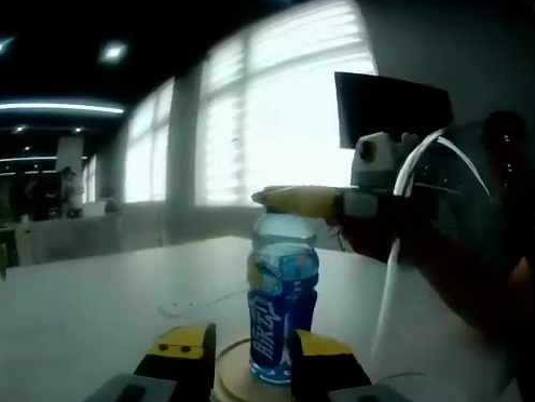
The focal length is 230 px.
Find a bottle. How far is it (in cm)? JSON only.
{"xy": [283, 259], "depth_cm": 19.2}
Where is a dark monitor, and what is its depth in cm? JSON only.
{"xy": [373, 104], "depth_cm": 82.1}
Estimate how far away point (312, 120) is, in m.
1.427
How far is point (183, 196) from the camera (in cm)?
236.8
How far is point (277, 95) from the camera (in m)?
1.570
